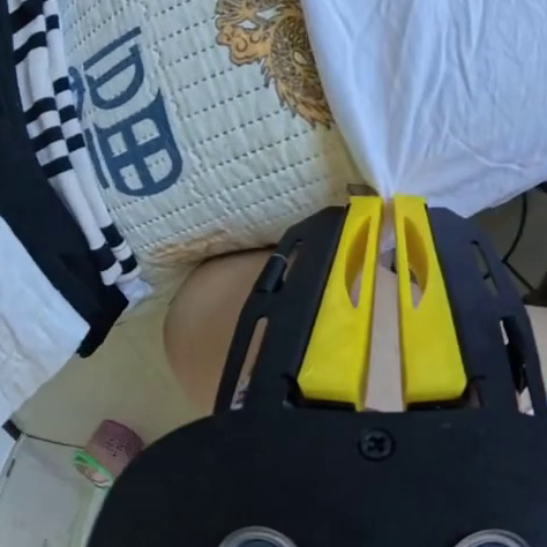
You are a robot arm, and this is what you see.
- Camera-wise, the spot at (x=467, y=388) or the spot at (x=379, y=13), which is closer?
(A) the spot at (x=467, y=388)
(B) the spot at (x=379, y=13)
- A
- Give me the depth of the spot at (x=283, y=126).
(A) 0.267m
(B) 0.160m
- B
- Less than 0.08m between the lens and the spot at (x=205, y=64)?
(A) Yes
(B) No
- B
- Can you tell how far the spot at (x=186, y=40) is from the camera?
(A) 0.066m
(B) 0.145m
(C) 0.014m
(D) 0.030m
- B
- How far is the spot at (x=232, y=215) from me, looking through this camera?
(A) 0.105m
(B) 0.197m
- B
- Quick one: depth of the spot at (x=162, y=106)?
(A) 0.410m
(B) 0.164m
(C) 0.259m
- B
